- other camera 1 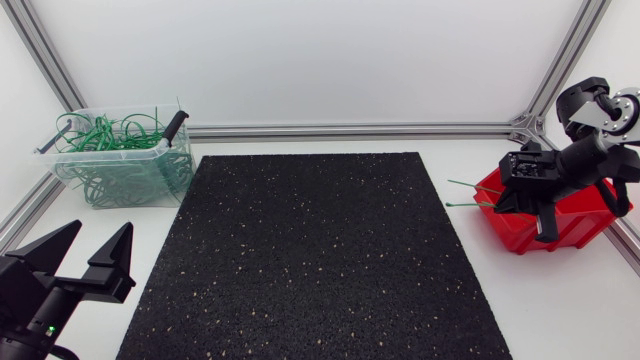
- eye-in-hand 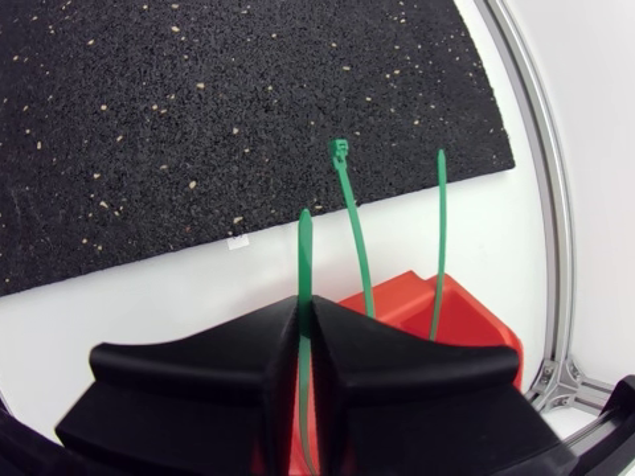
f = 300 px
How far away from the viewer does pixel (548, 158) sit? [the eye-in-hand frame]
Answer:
roughly 30.7 cm
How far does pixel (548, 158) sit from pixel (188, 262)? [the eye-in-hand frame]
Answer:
roughly 43.4 cm
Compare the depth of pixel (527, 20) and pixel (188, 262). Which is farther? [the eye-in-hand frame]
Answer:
pixel (527, 20)
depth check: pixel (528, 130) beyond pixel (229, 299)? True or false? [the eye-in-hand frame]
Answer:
true
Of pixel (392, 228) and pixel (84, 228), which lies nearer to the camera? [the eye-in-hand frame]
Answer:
pixel (84, 228)
